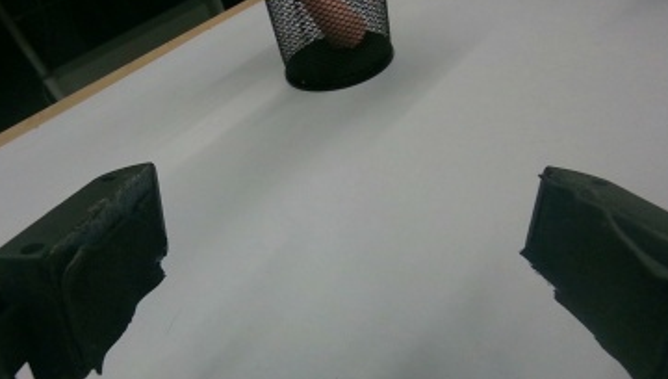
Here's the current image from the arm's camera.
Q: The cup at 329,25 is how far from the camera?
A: 10.1 in.
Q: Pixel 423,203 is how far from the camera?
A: 7.4 in.
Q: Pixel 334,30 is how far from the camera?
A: 10.2 in.
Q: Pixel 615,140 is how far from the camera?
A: 7.6 in.
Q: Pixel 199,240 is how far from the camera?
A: 7.8 in.
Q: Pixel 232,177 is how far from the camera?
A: 9.1 in.
